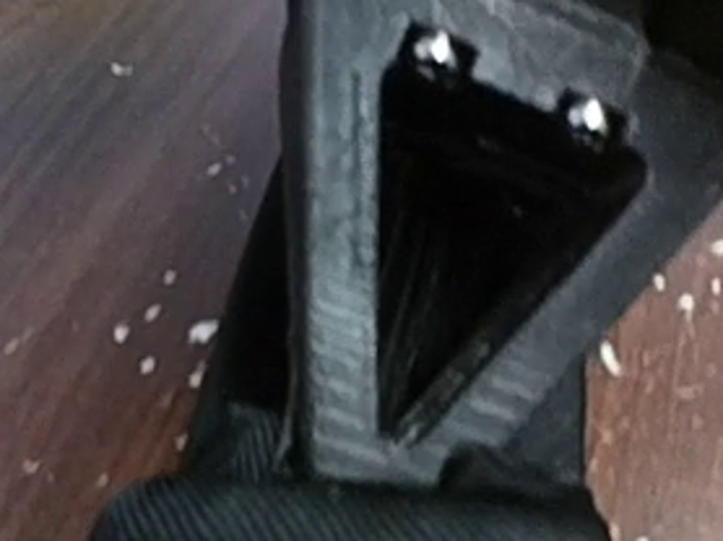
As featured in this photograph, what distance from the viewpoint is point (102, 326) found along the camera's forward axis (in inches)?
6.29

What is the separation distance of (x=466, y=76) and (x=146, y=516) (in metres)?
0.06

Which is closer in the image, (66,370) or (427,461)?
(427,461)

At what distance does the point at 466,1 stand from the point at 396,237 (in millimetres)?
32

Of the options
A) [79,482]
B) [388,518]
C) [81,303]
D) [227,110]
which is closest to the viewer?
[388,518]

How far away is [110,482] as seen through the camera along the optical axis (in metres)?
0.14

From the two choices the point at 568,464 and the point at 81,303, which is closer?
the point at 568,464

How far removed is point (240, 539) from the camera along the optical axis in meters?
0.09

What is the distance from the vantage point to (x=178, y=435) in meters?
0.14

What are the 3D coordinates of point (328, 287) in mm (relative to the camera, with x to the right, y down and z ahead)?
(-4, 2, 101)

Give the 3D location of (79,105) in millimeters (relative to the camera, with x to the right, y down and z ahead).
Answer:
(-72, -43, 215)

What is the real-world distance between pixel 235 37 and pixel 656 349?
0.480 ft

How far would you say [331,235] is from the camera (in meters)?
0.10

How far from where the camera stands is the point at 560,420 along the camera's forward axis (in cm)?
10.9

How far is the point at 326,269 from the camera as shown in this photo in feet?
0.33

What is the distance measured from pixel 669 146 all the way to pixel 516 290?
27 millimetres

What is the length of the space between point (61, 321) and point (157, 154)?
54 millimetres

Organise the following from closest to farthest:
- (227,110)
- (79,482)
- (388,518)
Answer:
(388,518) → (79,482) → (227,110)

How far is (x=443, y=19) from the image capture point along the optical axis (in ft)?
0.33

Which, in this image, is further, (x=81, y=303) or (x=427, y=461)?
(x=81, y=303)

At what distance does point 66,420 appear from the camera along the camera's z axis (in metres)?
0.14

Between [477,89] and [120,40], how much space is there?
0.17 m

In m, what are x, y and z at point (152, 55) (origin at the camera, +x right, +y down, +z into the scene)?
(-0.057, -0.060, 0.233)
